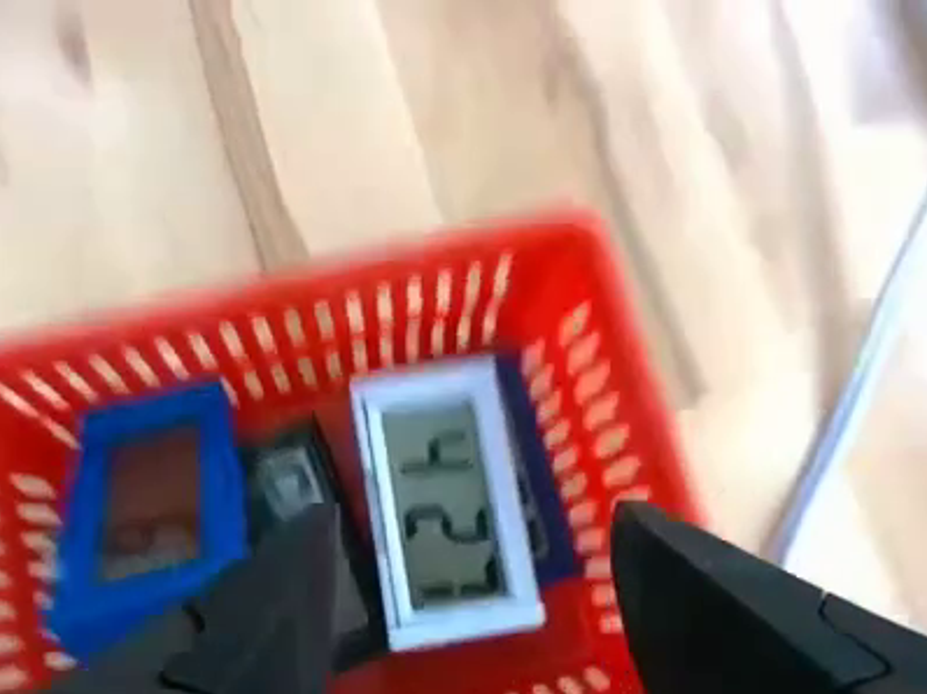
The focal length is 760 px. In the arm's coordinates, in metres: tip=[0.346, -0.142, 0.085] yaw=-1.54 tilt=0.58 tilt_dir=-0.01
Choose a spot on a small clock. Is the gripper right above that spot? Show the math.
Small clock: at (457, 581)
Where the gripper would land: (456, 555)
Offset right in the image ≈ 0.000 m
Offset up in the image ≈ -0.006 m
Image right, in the arm's axes = (cos(yaw), sin(yaw)) = (cos(-1.54), sin(-1.54)) = (0.031, -1.000)
Image up, in the arm's axes = (-sin(yaw), cos(yaw)) = (1.000, 0.031)
Move = offset right × image right + offset up × image up = 0.000 × (0.031, -1.000) + (-0.006) × (1.000, 0.031) = (-0.006, 0.000) m
Goal = tip + move = (0.346, -0.142) + (-0.006, 0.000) = (0.340, -0.142) m
Length of the move = √((-0.006)² + 0.000²) = 0.006 m
Lined up (within 0.02 m)? 0.006 < 0.02, so yes
